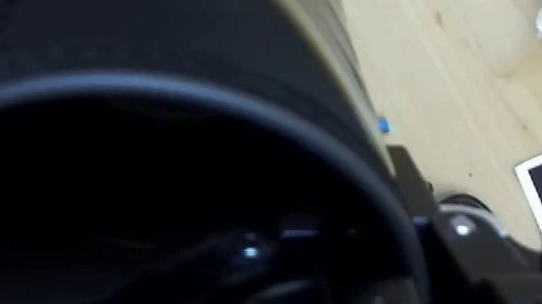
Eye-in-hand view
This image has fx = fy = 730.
> Could you estimate how far the spot at <472, 192> is from the camera?
Options: 7 inches | 46 inches | 25 inches | 13 inches
13 inches
> Could you estimate how far the spot at <401, 172> is from the camera?
Options: 4 inches | 2 inches | 6 inches | 10 inches
6 inches
> Could you estimate how far the spot at <385, 126> is from the camera?
Options: 21 inches | 13 inches | 7 inches | 4 inches
13 inches
> Could you estimate how far the spot at <344, 153> is from the camera?
Options: 4 inches | 7 inches | 18 inches | 11 inches
4 inches
> Could you estimate how far the spot at <258, 240> is from the camera?
Options: 10 inches | 2 inches | 5 inches | 1 inch
5 inches
> Could you estimate how far the spot at <495, 247> is from the camera?
Options: 9 inches | 5 inches
5 inches
> What distance separates the spot at <484, 245> from the camera?
Options: 2 inches | 5 inches
5 inches
> Taking depth into account, what's the distance between the spot at <495, 247> and the spot at <385, 126>?
Options: 12 inches | 3 inches | 5 inches | 8 inches
8 inches
